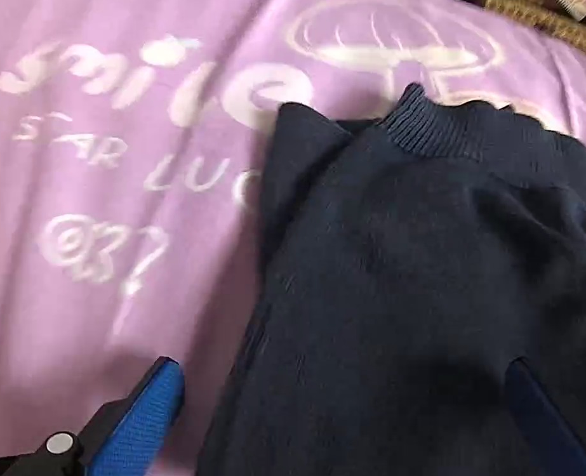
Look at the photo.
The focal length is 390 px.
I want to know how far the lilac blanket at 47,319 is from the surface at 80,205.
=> 57 millimetres
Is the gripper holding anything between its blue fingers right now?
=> No, its blue fingers are apart and do not appear to be gripping anything.
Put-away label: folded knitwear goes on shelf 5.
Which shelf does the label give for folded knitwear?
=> Shelf 5
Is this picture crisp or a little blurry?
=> A little blurry
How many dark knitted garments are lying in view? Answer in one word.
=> One
